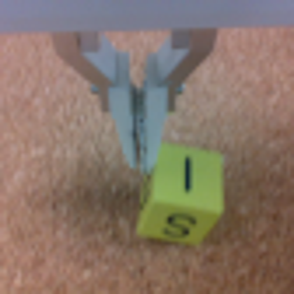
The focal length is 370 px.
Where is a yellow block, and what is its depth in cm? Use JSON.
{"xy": [183, 201], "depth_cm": 16.7}
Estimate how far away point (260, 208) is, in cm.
20.9
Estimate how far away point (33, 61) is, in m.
0.297
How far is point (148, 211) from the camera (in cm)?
17.6
